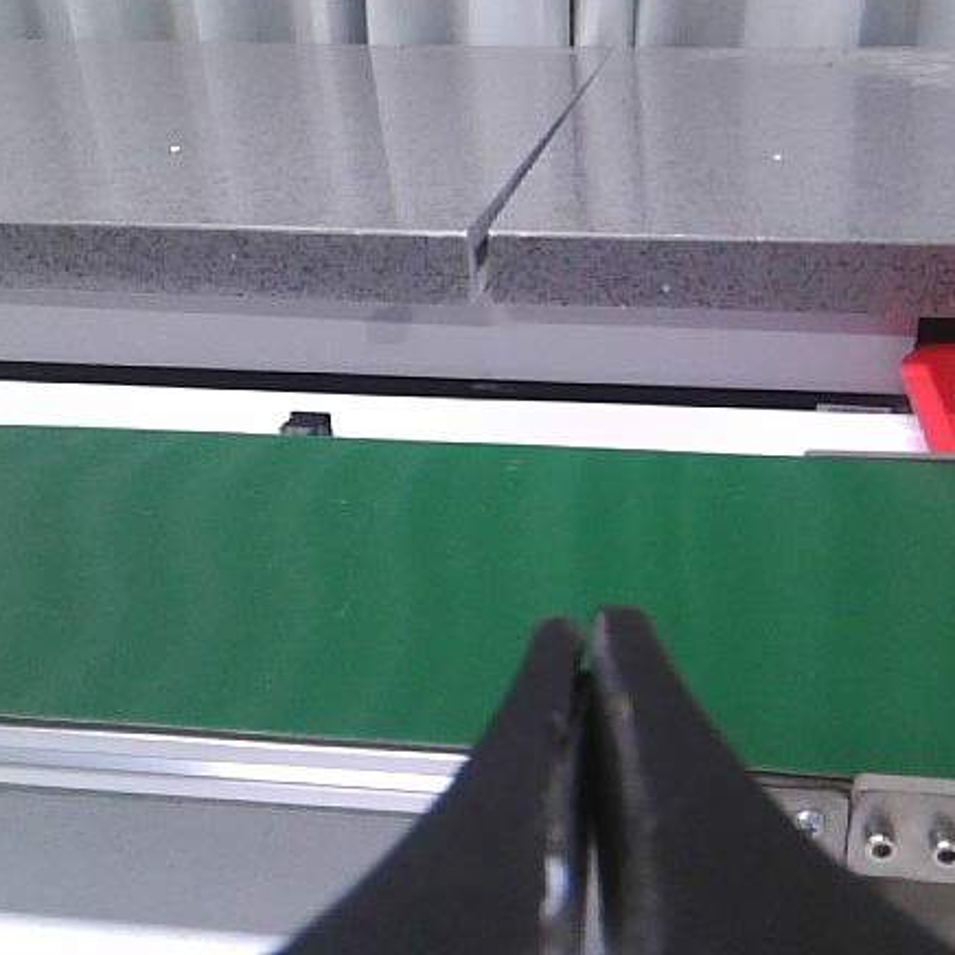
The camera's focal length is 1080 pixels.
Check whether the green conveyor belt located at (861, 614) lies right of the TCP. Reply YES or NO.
YES.
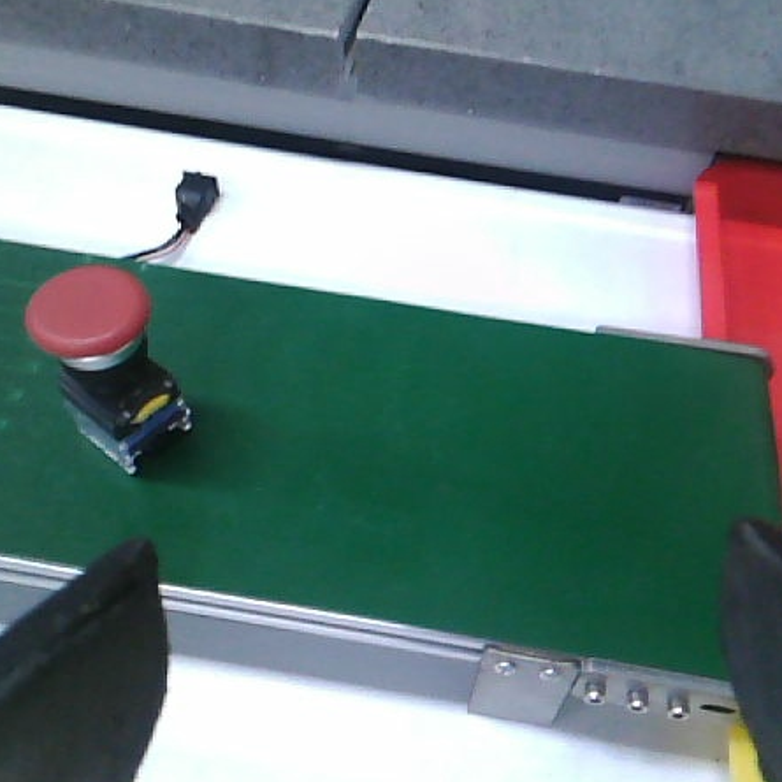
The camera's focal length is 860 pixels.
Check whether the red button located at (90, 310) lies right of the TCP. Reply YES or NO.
NO.
